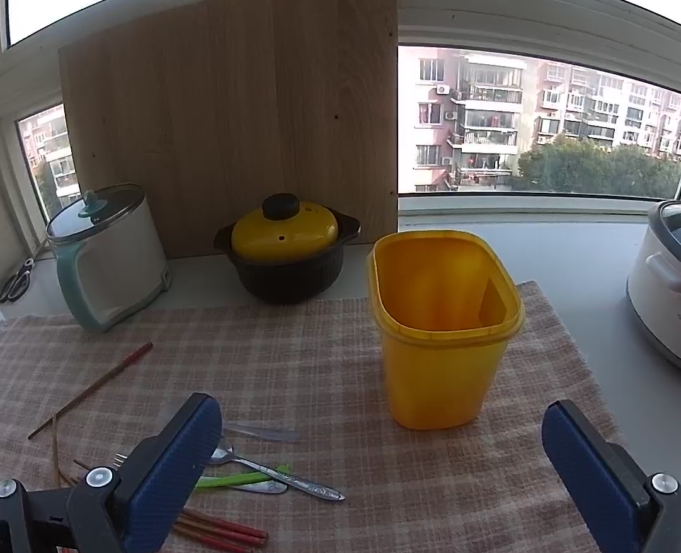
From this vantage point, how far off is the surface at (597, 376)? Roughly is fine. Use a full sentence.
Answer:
The distance between the lens and the surface at (597, 376) is 37 centimetres.
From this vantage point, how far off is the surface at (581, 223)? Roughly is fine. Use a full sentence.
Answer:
The distance between the lens and the surface at (581, 223) is 65 centimetres.
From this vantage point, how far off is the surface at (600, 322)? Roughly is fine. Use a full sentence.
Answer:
The distance between the lens and the surface at (600, 322) is 44 centimetres.
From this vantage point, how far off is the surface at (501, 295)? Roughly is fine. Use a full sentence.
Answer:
The distance between the lens and the surface at (501, 295) is 31 centimetres.
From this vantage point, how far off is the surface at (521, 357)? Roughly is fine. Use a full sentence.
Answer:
The distance between the lens and the surface at (521, 357) is 41 centimetres.
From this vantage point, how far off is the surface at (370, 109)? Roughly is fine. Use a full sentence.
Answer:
The distance between the lens and the surface at (370, 109) is 52 centimetres.
